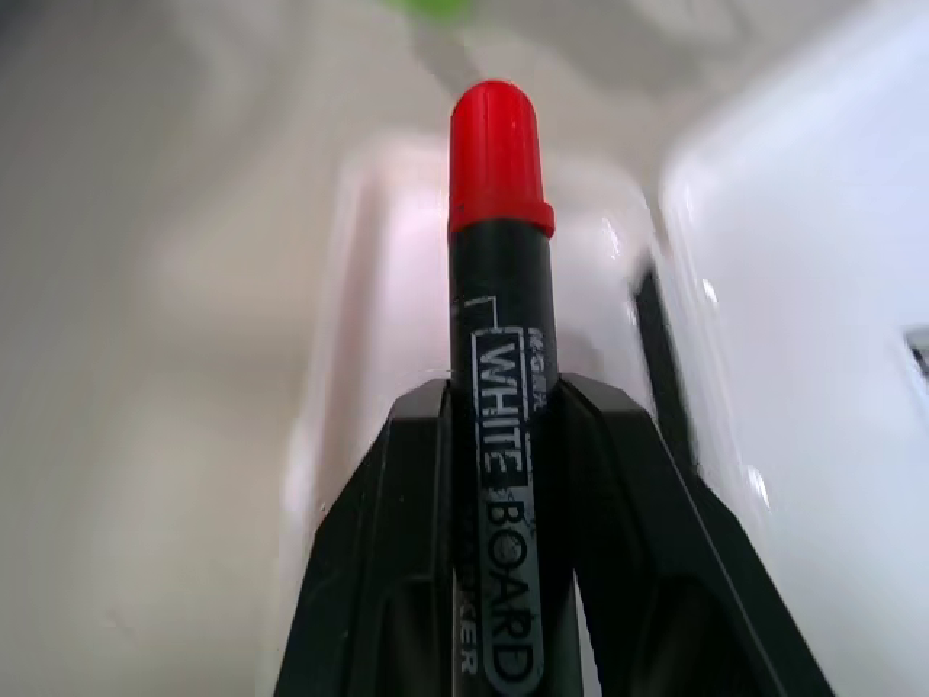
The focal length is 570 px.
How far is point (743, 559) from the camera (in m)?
0.060
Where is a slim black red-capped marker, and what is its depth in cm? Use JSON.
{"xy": [514, 587], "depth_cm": 7.8}
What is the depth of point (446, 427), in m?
0.078
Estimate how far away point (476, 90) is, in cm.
10.8
